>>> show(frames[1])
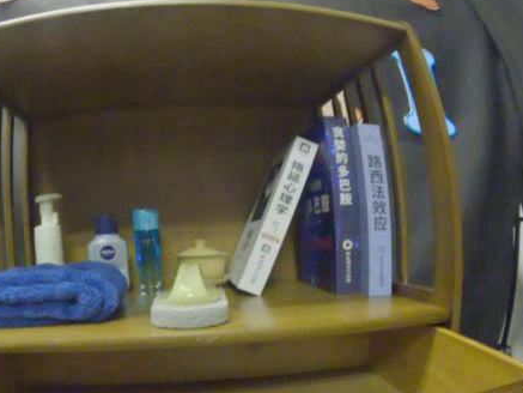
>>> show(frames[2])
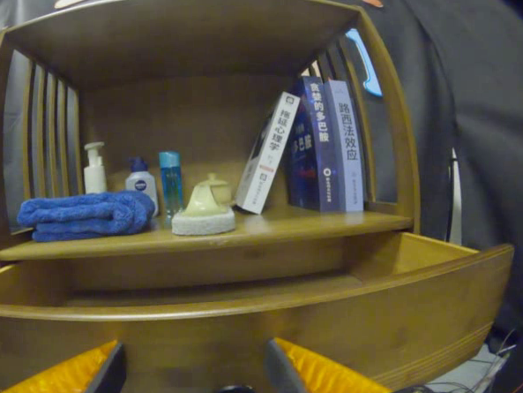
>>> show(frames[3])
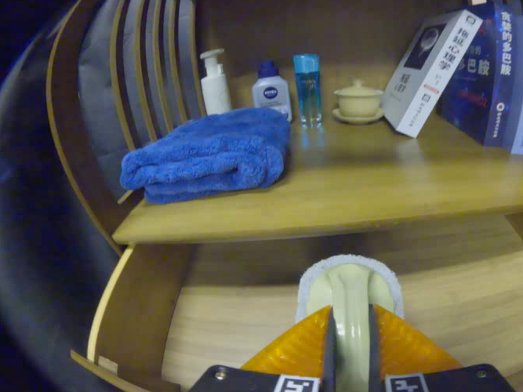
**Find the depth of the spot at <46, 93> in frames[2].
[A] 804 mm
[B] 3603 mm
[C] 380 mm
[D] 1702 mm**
[C]

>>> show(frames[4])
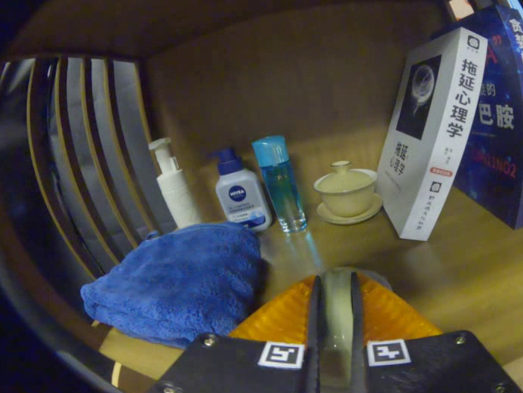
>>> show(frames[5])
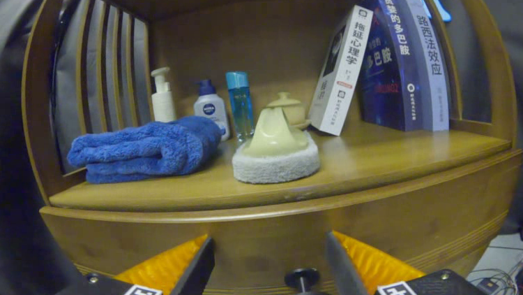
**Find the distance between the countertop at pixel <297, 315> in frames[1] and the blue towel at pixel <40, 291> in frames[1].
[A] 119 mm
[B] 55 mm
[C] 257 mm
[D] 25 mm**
[C]

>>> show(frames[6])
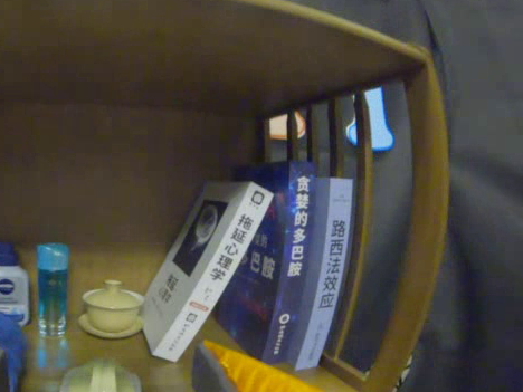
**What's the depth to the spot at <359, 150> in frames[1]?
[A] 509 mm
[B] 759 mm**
[A]

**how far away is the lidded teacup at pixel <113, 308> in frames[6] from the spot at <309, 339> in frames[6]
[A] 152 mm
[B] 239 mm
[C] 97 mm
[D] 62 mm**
[B]

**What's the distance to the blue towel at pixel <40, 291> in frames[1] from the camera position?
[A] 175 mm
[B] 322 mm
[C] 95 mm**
[B]

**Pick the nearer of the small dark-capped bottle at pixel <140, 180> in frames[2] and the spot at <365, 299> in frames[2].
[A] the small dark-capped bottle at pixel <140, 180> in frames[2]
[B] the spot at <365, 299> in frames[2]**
[B]

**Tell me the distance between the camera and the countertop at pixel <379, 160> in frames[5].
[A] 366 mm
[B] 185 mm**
[B]

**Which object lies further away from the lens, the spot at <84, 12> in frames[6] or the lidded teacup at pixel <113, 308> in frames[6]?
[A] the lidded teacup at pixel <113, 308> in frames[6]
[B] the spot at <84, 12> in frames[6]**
[A]

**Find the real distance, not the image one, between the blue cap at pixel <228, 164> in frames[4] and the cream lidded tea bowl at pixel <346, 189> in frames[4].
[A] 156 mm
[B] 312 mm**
[A]

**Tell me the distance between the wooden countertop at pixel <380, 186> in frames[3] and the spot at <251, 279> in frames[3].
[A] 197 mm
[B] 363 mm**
[A]

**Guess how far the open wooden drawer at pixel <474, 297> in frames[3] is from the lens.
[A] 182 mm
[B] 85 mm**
[A]

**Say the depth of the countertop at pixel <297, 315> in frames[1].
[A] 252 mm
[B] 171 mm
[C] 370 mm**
[C]

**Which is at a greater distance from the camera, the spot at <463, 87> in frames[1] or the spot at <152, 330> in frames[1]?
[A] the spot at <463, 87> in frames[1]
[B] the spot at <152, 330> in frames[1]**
[A]

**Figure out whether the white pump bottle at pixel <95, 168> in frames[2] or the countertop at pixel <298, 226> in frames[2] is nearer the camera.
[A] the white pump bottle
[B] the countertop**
[B]

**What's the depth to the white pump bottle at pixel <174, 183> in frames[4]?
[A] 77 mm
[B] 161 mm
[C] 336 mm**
[C]

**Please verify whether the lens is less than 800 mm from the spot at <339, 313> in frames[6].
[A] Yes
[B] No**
[A]

